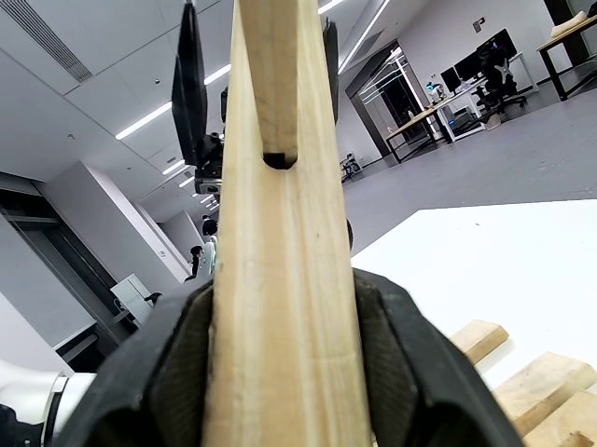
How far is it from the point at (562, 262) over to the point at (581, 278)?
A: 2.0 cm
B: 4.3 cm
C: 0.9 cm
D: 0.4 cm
B: 4.3 cm
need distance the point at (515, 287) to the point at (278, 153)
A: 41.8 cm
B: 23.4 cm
A: 41.8 cm
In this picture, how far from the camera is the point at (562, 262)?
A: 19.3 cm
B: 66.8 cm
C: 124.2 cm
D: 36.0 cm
D: 36.0 cm
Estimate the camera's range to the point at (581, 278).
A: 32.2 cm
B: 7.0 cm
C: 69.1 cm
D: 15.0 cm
A: 32.2 cm
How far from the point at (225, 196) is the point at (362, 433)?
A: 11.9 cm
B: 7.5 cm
B: 7.5 cm
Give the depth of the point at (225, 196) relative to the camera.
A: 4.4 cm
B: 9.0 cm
B: 9.0 cm
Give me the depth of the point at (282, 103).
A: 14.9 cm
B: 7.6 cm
B: 7.6 cm
